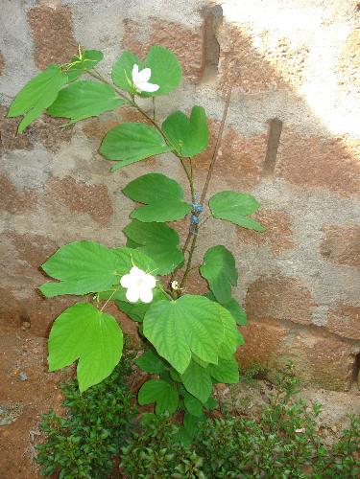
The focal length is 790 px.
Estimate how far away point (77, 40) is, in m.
1.609
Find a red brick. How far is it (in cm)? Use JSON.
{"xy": [278, 300], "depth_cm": 185.1}
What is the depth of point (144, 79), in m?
1.409
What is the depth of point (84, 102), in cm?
144.0
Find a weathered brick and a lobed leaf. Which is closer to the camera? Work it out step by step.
Weathered brick: at (259, 60), depth ≈ 153.9 cm
Lobed leaf: at (85, 343), depth ≈ 129.8 cm
Comparison: 129.8 < 153.9
Closer: lobed leaf
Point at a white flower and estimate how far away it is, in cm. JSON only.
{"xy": [138, 285], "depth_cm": 130.7}
